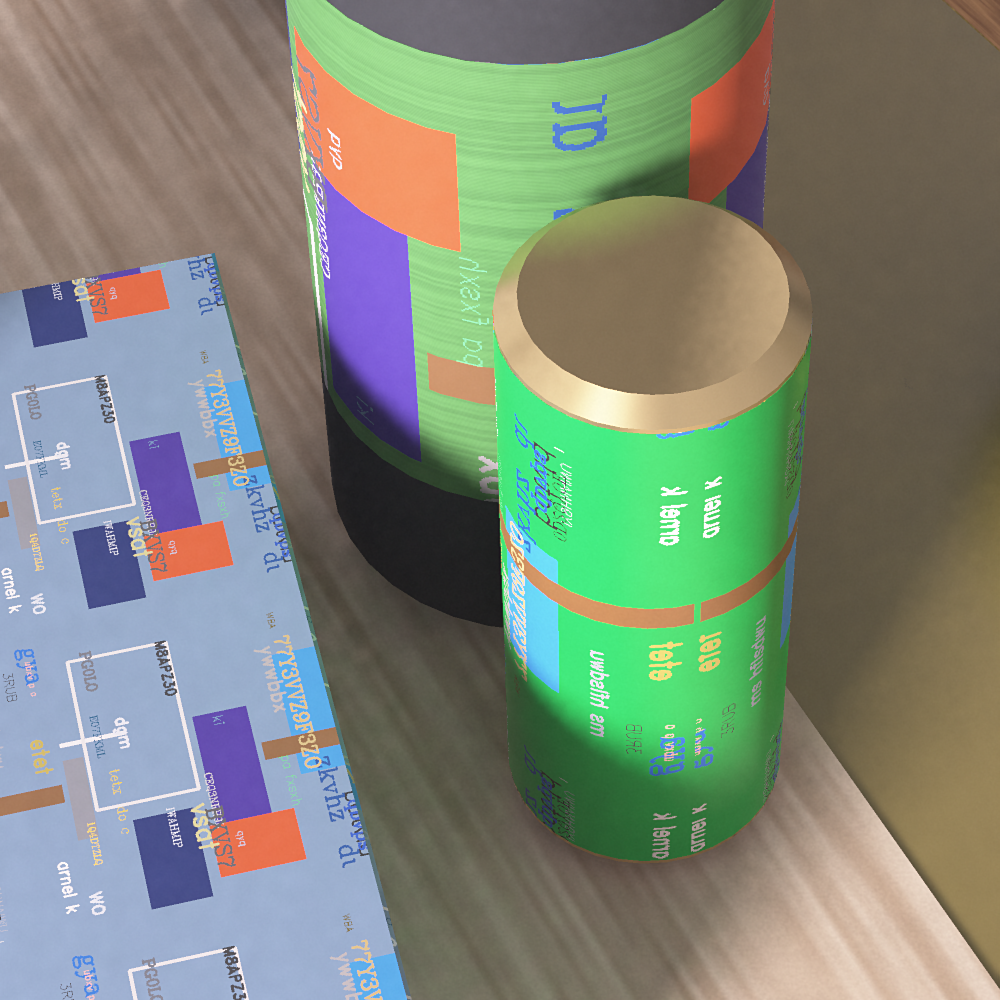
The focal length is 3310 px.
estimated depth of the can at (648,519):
54.9 centimeters
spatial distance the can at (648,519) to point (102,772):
10.2 centimeters
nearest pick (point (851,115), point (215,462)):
point (215,462)
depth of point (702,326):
54.0 centimeters
